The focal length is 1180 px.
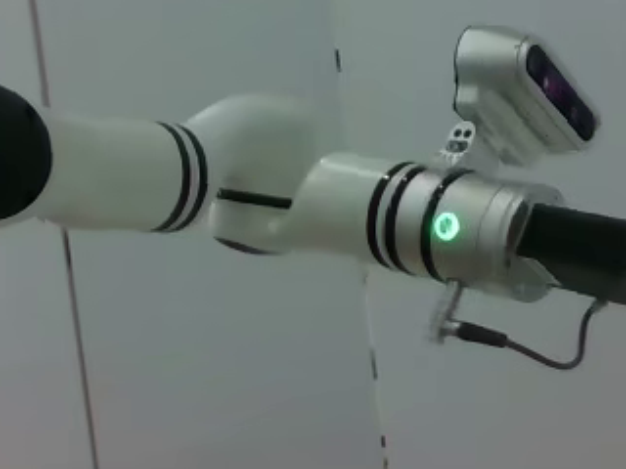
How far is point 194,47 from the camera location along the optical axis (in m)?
1.59

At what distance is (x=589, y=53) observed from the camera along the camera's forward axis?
4.845ft

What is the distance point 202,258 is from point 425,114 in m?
0.36

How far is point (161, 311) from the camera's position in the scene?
1.60 m

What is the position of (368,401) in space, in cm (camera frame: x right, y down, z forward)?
(7.4, 22.2, 158.1)

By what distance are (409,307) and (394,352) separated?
0.209 ft

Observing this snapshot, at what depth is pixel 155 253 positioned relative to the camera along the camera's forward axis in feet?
5.25

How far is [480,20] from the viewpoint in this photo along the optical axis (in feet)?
4.92

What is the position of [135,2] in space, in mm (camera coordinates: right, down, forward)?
(-240, -315, 1595)

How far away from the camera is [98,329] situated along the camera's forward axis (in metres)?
1.61

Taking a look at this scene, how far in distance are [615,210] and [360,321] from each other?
1.172ft

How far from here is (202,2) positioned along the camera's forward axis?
1.58 m

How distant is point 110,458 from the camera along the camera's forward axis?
1.62 metres

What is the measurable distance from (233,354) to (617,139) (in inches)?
22.57

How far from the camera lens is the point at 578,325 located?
1523mm

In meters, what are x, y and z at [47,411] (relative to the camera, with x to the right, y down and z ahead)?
(-0.357, 0.238, 1.609)

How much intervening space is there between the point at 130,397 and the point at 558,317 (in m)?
0.58

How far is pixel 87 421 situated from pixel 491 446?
54.0 cm
